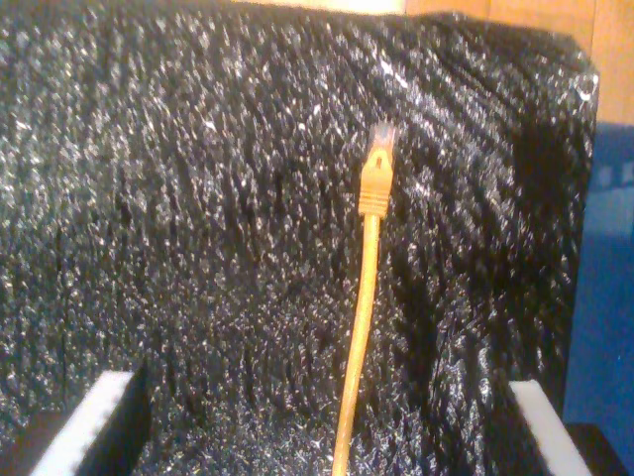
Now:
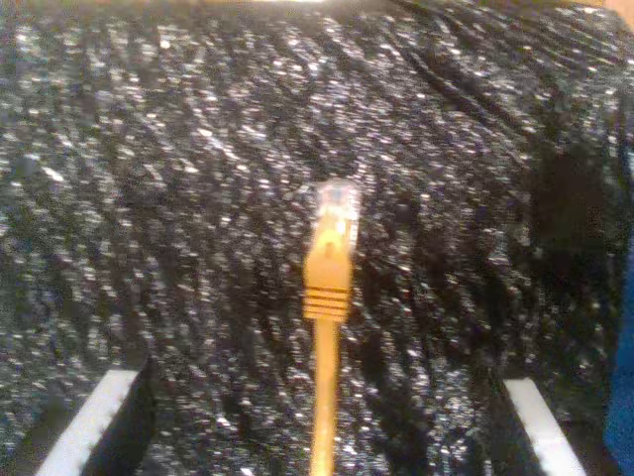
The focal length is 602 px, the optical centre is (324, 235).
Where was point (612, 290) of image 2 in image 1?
[571, 225]
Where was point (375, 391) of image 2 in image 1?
[400, 283]
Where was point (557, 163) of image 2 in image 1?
[532, 130]
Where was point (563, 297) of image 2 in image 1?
[536, 226]
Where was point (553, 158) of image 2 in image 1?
[529, 127]
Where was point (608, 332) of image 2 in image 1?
[569, 257]
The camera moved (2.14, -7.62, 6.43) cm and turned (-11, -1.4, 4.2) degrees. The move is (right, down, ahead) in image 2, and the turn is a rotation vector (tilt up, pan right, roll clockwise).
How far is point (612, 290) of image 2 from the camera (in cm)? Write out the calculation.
Same point in image 1: (571, 225)
Lens distortion: small
Corrected for the turn = (571, 225) rotated by (11, 1.4, -4.2) degrees = (589, 87)
Parallax in y = 87 - 290 = -203 px
Pixels from centre = 87 - 235 = -148 px
Depth = (focal length × move down - pixels from centre × move ahead) / parallax = (602 × (-7.62) - (-148) × 6.43) / (-203) = (-4587.24 - (-951.64)) / (-203) = -3635.6 / (-203) = 17.9 cm
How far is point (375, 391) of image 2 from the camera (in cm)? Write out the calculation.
Same point in image 1: (400, 283)
Lens distortion: small
Corrected for the turn = (400, 283) rotated by (11, 1.4, -4.2) degrees = (414, 161)
Parallax in y = 161 - 391 = -230 px
Pixels from centre = 161 - 235 = -74 px
Depth = (focal length × move down - pixels from centre × move ahead) / parallax = (602 × (-7.62) - (-74) × 6.43) / (-230) = (-4587.24 - (-475.82)) / (-230) = -4111.42 / (-230) = 17.9 cm
